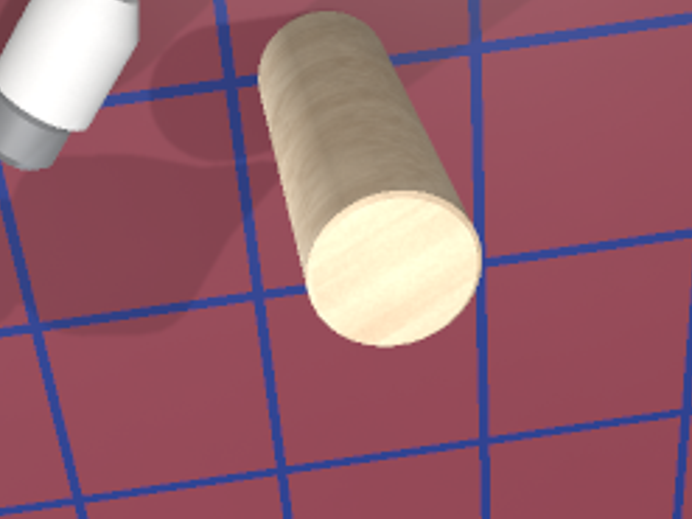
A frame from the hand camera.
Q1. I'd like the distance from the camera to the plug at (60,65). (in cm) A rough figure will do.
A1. I'd say 25 centimetres.

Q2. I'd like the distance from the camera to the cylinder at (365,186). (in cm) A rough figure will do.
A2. I'd say 20 centimetres.

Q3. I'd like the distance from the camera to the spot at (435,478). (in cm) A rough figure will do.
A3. I'd say 34 centimetres.

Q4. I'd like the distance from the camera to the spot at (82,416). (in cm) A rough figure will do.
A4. I'd say 31 centimetres.

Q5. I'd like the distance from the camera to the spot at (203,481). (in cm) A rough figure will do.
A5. I'd say 33 centimetres.

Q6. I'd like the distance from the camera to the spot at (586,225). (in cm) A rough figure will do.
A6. I'd say 31 centimetres.

